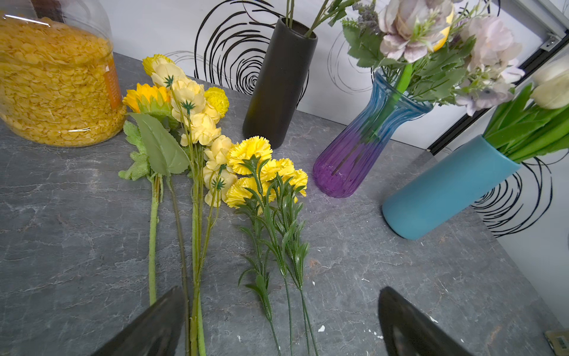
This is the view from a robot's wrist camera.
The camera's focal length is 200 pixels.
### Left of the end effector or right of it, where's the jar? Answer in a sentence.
Compared with the jaws, the jar is off to the left.

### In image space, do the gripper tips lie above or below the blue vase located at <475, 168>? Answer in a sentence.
The gripper tips appear below the blue vase located at <475, 168> in the image.

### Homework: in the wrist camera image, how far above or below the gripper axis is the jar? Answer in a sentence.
Aligning the fingers with the jar, as seen in the wrist camera, takes a vertical move of 2.1 inches up.

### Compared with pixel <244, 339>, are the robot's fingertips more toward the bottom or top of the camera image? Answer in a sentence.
The robot's fingertips are nearer the top of the camera image than pixel <244, 339>.

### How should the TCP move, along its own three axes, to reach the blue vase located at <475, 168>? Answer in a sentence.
The hand-frame displacement from the fingertips to the blue vase located at <475, 168> is 12.1 inches right, 1.6 inches down and 9.0 inches forward.

